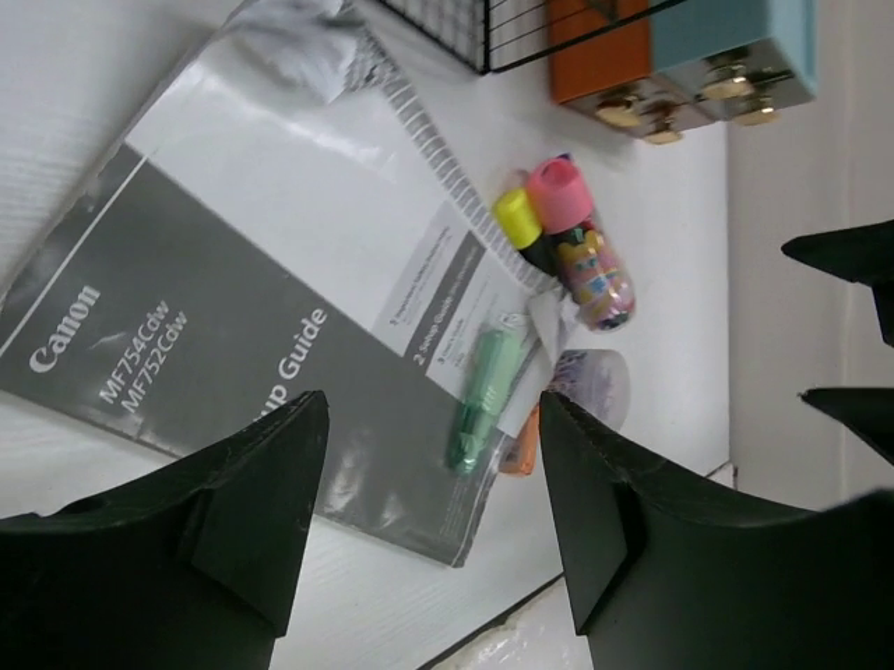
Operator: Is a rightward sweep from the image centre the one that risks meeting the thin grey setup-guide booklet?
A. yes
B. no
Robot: B
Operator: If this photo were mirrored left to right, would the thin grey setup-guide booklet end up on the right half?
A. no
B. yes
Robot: B
